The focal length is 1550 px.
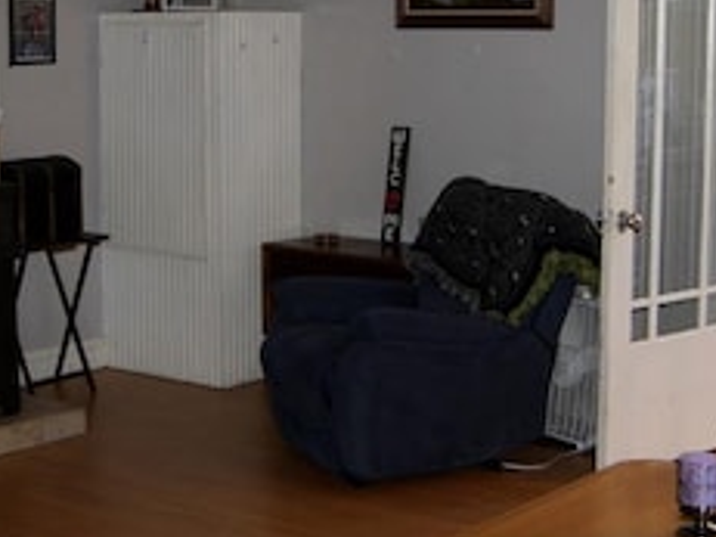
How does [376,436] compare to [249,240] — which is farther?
[249,240]

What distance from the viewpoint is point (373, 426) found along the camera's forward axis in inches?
200

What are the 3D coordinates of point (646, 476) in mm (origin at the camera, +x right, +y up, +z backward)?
(700, -503, -3803)

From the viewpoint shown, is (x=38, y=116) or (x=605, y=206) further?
(x=38, y=116)

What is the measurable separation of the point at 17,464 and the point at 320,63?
7.41 ft

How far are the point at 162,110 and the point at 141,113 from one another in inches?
4.6

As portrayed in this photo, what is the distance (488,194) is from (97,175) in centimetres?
198

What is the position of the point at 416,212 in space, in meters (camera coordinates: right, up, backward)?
(0.24, 0.23, -6.47)

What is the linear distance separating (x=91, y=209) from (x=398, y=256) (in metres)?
1.51

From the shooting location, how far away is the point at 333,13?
663 centimetres

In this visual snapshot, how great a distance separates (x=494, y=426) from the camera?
538 cm

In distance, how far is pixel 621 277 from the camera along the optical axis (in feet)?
16.3

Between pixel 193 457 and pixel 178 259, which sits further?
pixel 178 259

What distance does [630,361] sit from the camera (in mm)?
5071

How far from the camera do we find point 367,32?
21.4 feet

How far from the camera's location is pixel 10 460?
217 inches

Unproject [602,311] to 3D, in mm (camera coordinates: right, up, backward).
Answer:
(781, -137, -4973)

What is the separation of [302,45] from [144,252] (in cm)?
114

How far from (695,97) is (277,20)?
207 cm

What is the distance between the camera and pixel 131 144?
6.66 m

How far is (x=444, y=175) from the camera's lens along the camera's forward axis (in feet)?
20.9
